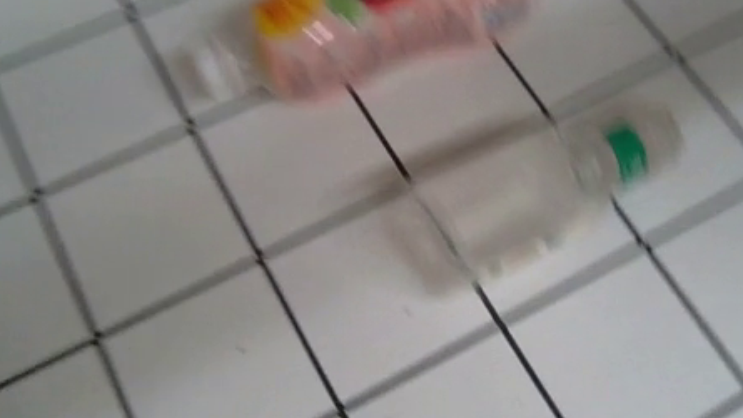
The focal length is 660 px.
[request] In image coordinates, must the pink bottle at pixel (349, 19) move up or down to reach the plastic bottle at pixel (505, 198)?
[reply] down
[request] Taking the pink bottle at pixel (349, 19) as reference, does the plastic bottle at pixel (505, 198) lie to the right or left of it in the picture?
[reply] right
